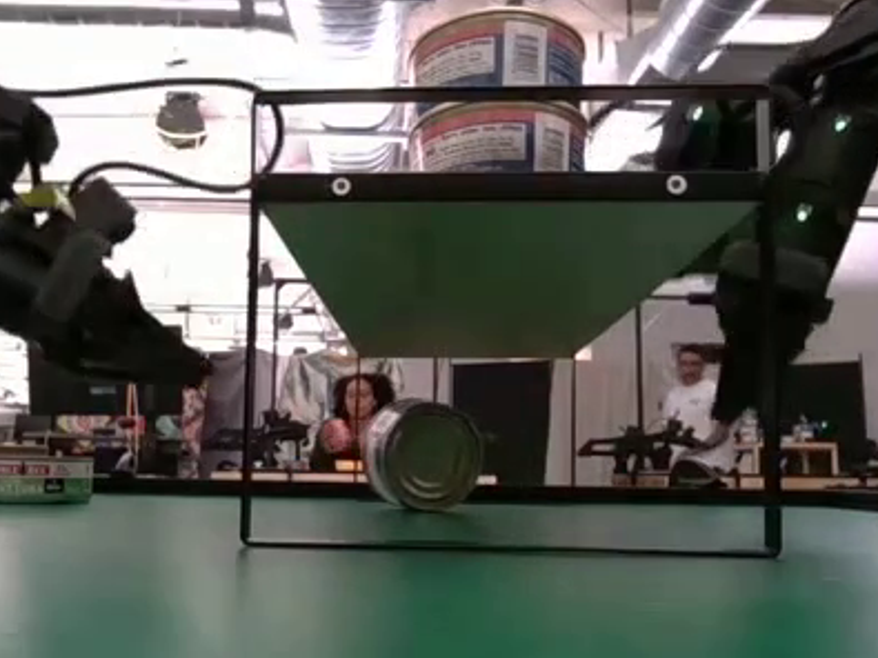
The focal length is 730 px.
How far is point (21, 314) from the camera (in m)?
0.423
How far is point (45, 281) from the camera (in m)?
0.363
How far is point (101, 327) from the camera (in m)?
0.406
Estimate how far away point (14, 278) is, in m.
0.418
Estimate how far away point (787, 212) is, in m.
0.456
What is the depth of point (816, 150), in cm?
45.1
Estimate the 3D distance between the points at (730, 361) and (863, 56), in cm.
19.6
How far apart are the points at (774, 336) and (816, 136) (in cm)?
12.9
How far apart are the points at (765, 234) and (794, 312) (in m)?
0.065
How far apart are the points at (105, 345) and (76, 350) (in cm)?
7.3
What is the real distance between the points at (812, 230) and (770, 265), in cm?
8.0
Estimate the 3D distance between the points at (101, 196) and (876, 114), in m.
0.478
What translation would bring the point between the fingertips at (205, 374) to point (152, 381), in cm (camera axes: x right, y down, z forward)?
-3.7, 0.4, 0.8
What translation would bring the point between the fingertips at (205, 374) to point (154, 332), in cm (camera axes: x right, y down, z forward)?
-2.2, -2.4, -3.9
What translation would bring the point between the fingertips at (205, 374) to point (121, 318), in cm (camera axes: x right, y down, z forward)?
-4.0, -3.2, -4.4
